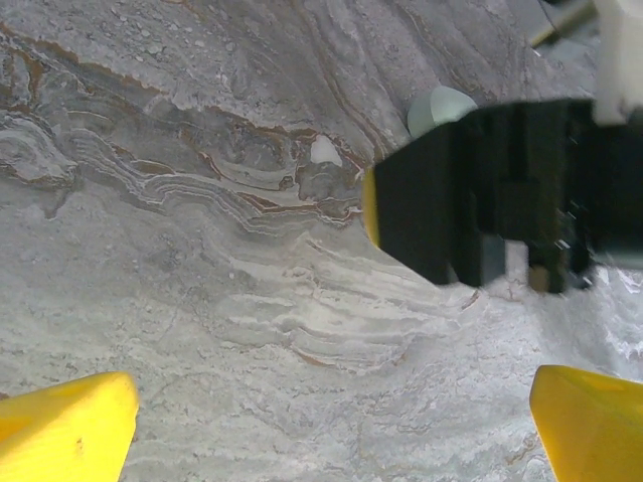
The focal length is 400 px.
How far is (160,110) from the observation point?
6.85 inches

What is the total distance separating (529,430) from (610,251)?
227 mm

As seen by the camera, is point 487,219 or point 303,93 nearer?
point 487,219

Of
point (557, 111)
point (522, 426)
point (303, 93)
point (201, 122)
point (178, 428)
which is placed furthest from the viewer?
point (522, 426)

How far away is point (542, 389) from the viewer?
3.45 inches

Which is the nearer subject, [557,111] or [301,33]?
[557,111]

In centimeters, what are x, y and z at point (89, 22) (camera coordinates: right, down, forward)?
(-9.6, -9.0, 16.3)

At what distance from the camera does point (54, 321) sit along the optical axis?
14.0cm

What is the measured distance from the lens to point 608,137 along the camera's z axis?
120mm

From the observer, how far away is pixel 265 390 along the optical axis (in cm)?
18.0

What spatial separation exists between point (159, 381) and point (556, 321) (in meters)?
0.33

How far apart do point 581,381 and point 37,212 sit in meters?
0.17

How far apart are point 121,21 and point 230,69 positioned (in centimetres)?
5.0

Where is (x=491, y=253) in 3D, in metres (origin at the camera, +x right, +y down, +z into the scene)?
(0.060, 0.004, 0.138)

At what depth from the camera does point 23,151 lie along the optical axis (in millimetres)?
143

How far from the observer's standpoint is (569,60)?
0.46 m

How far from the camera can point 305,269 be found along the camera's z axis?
203mm

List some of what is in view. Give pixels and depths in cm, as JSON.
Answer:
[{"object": "mint oval case", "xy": [439, 107], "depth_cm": 25.1}, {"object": "marbled tabletop", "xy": [151, 262], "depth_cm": 16.2}]
